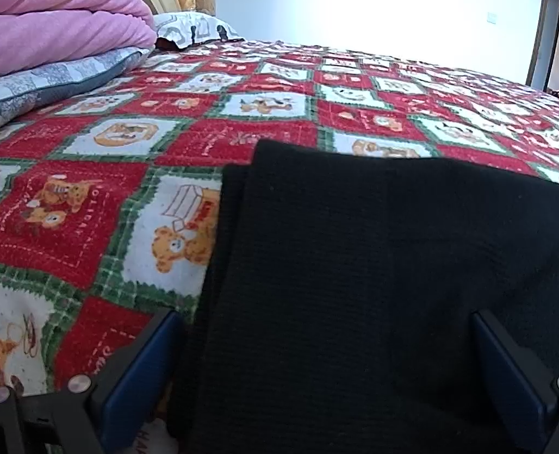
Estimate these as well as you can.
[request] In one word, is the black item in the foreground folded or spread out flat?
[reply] Folded
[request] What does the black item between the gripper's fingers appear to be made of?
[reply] Woven or knitted fabric
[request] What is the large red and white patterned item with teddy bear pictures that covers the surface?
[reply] It is a bedspread or similar cloth covering.
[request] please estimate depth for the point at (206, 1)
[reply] 143.9 centimetres.
